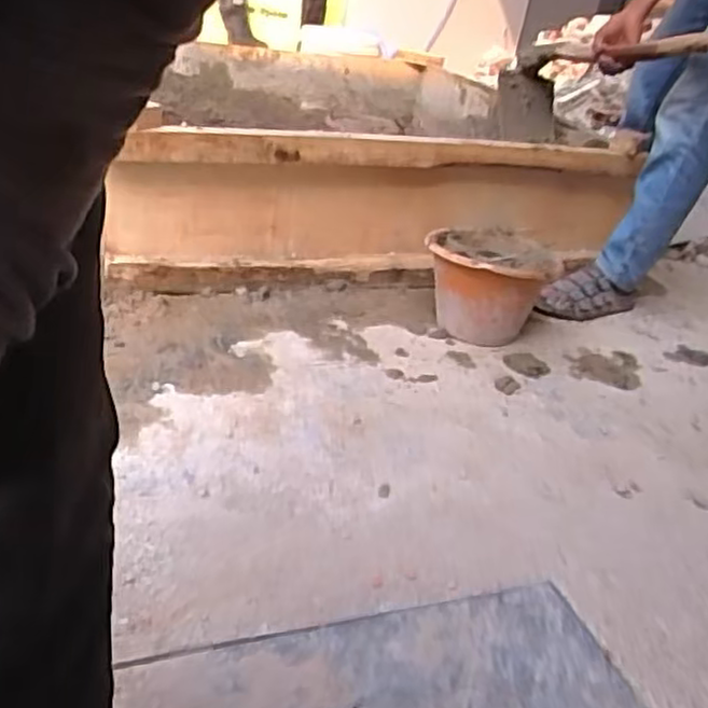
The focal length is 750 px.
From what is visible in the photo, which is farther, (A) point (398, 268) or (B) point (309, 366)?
(A) point (398, 268)

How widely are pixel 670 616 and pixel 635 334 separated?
73.2cm

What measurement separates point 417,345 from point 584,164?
23.75 inches

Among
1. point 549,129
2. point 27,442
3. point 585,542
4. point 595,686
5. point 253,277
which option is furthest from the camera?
point 549,129

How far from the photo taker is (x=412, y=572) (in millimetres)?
864

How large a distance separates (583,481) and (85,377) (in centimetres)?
85.7

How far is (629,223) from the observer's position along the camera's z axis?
150.4 cm

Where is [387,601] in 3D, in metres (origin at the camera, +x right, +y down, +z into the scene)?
(0.037, 0.274, 0.826)

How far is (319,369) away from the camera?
123.8cm

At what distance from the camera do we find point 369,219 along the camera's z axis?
1.522 meters

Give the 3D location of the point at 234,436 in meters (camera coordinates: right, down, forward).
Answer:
(-0.167, 0.116, 1.043)

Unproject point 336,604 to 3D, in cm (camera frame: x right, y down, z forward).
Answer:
(-1.9, 27.2, 81.2)

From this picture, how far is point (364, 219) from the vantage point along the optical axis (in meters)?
1.522

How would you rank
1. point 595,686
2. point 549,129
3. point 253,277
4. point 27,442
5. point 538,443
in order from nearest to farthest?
point 27,442
point 595,686
point 538,443
point 253,277
point 549,129

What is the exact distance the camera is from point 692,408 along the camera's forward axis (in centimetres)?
128.8

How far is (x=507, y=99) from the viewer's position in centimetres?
179.2

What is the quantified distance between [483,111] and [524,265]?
0.967 metres

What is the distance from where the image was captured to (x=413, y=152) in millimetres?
1445

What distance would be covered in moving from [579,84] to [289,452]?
1.932 metres

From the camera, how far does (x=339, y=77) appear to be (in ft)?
7.812

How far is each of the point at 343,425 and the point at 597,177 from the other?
0.885m

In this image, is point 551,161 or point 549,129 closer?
point 551,161

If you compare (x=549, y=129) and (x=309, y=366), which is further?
(x=549, y=129)
